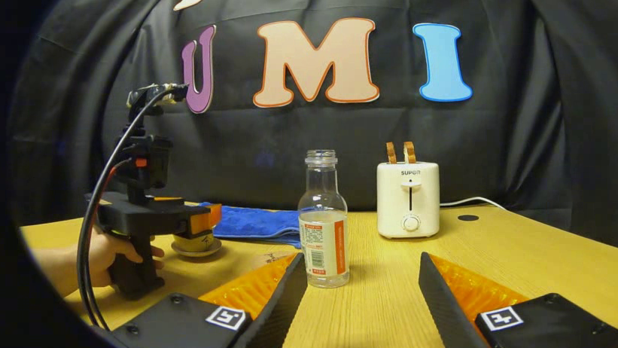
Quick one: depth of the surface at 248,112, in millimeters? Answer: 716 mm
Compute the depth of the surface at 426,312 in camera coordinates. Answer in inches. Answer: 7.9 in
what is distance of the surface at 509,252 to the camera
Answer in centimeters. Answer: 27.9 cm
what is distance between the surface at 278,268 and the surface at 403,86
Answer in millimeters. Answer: 646 mm
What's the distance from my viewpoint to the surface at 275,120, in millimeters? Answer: 699 mm
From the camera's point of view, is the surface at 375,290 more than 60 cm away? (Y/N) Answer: N
